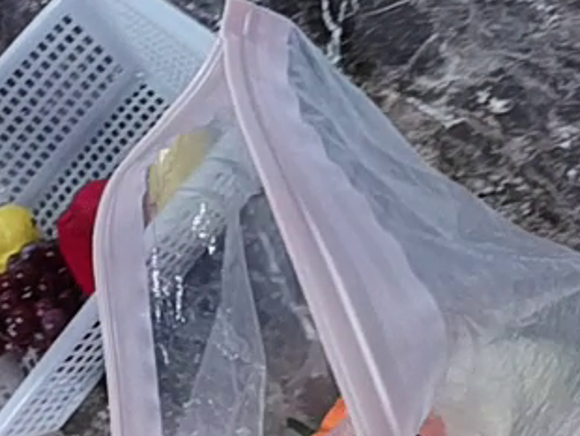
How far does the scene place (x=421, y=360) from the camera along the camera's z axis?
72 millimetres

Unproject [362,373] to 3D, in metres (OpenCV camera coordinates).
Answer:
(0.008, 0.017, 0.069)

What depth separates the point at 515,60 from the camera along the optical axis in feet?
1.428

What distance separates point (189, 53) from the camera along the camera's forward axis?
17.13 inches

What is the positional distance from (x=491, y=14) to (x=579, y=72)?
0.287 ft

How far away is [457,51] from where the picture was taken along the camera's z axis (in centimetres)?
45.8

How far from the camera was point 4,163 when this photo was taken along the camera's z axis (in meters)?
0.544

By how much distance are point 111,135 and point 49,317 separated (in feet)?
0.628

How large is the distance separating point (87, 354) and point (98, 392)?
0.223 ft

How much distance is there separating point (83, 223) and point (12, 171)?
157mm

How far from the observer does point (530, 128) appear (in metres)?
0.413

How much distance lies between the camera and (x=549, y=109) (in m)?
0.412

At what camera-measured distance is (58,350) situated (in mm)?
369

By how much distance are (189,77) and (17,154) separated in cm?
19.2

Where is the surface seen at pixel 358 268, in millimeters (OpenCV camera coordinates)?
(8, 6, 76)

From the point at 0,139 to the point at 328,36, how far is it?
11.90 inches

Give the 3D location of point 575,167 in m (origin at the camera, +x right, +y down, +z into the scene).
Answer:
(0.187, -0.031, 0.391)

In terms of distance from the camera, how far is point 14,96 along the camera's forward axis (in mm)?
522
